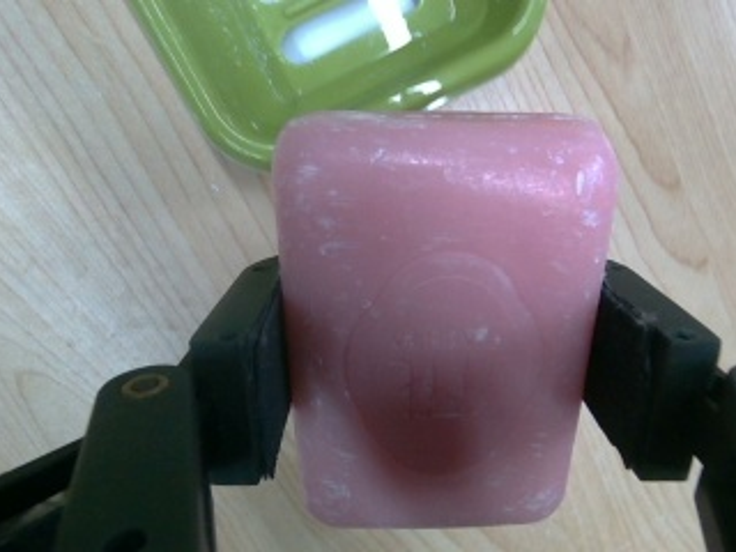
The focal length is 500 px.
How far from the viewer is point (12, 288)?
16.5 centimetres

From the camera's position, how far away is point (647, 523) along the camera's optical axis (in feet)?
0.650

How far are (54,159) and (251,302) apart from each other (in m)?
0.116

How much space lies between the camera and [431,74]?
12.1cm

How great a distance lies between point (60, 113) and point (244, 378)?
12.9 centimetres

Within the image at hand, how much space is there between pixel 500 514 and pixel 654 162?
0.136 meters

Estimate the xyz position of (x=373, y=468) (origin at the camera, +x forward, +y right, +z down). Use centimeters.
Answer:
(8.3, 0.1, 3.2)

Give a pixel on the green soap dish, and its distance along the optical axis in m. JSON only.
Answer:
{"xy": [353, 58], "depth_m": 0.139}

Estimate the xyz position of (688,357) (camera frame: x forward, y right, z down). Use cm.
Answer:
(6.6, 4.4, 1.1)

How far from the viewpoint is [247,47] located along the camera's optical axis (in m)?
0.130

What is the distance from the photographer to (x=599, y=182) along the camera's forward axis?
0.215 feet

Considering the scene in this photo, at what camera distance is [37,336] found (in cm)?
16.9

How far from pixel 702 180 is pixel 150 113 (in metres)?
0.183

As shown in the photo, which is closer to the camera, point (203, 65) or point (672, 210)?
point (203, 65)

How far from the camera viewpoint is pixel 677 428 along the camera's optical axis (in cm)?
6.9

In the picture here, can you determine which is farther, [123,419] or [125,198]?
[125,198]

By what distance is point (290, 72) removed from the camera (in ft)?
0.442

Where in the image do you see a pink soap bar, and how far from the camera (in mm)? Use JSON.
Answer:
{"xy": [440, 320], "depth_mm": 73}

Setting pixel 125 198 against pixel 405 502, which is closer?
pixel 405 502
